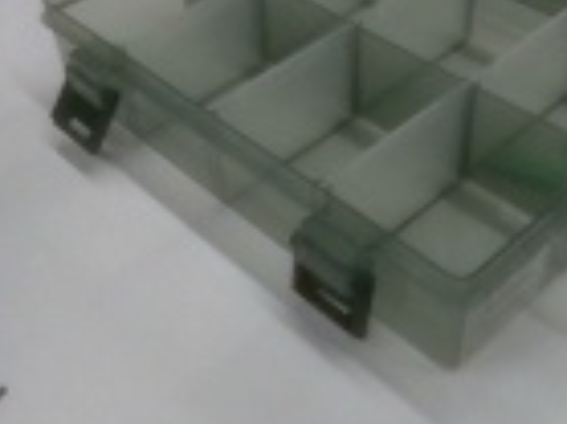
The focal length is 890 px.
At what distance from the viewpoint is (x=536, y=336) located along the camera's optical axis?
25.2cm

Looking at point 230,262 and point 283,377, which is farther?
point 230,262

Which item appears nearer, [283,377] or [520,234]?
[520,234]

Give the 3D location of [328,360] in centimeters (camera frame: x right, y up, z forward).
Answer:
(1.2, -4.1, 25.0)

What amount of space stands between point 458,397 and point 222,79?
15.3 centimetres

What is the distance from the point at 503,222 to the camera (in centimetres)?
28.1

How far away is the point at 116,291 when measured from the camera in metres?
0.272

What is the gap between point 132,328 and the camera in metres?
0.261

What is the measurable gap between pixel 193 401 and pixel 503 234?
10.8 centimetres

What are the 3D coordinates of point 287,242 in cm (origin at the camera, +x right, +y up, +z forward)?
(0.1, -0.9, 27.0)

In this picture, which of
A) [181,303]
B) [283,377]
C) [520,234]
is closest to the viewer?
[520,234]

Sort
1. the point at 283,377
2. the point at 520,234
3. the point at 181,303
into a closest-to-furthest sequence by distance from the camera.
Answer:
the point at 520,234, the point at 283,377, the point at 181,303

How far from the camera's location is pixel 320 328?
258 mm

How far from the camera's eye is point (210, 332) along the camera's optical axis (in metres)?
0.259

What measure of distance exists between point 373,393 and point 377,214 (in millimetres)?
55

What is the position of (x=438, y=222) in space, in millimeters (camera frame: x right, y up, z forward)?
(48, -3, 283)

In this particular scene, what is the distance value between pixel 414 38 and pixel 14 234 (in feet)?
0.516

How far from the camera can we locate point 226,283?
0.272 m

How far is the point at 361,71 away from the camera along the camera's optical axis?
12.01 inches

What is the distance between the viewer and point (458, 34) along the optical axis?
34.2cm

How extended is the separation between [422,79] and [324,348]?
0.093 metres
